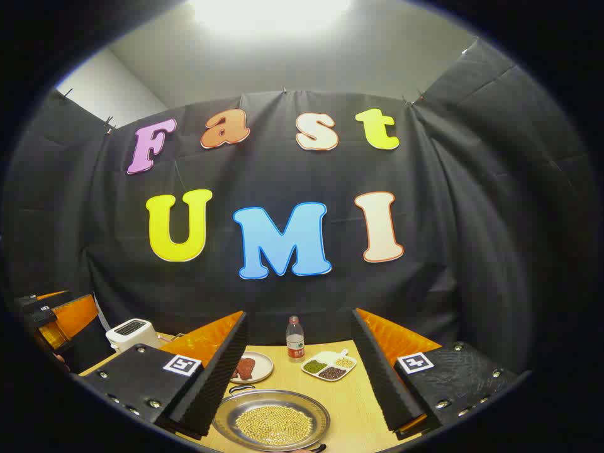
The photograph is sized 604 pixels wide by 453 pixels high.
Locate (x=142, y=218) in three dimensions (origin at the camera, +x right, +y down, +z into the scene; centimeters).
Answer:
(-69.0, -4.4, 67.5)

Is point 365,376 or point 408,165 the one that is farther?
point 408,165

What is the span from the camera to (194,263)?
0.691 m

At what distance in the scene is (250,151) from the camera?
0.758m

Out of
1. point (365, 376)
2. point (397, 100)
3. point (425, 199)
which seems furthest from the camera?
point (397, 100)

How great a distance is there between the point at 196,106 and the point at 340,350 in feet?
4.703

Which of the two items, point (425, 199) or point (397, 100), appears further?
point (397, 100)

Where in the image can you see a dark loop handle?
[238,388]

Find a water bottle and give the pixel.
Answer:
(294, 340)

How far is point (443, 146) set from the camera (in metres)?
0.700

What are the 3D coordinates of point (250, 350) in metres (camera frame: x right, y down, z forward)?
(-0.202, 0.557, 0.639)

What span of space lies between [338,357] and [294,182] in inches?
29.30

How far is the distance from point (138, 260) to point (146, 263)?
0.048 metres

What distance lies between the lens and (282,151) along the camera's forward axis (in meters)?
0.764

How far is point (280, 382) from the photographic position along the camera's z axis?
1.474 ft

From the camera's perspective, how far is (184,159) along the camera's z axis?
0.731 metres

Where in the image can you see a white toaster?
(131, 333)

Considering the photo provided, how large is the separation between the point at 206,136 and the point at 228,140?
0.122 metres

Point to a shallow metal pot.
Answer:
(271, 420)

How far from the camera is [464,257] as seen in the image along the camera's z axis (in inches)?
23.54

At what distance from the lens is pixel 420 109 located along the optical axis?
2.589ft
